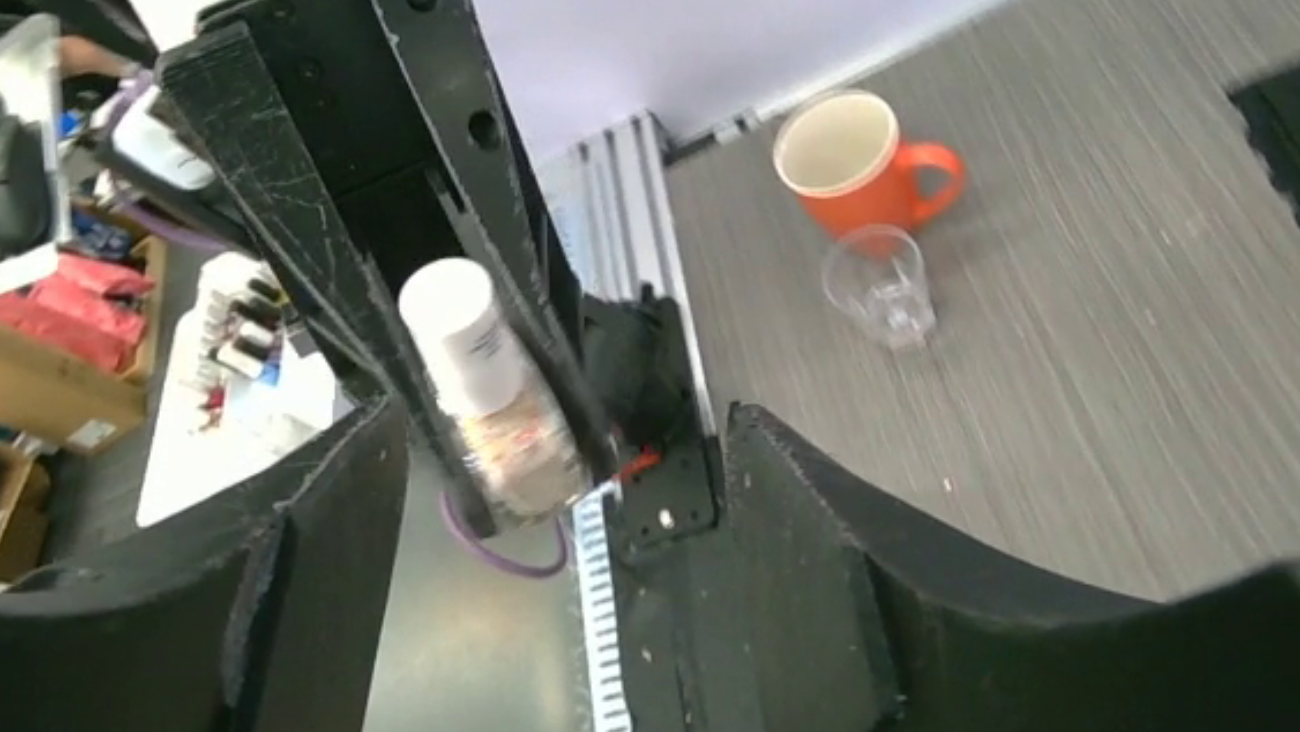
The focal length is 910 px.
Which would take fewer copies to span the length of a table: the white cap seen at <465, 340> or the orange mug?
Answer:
the orange mug
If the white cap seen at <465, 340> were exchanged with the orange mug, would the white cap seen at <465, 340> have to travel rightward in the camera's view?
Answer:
yes
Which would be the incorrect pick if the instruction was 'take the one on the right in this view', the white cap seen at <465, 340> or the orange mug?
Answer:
the white cap
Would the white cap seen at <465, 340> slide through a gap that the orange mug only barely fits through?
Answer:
yes
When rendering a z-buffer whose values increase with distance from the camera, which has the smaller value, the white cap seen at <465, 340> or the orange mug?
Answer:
the white cap
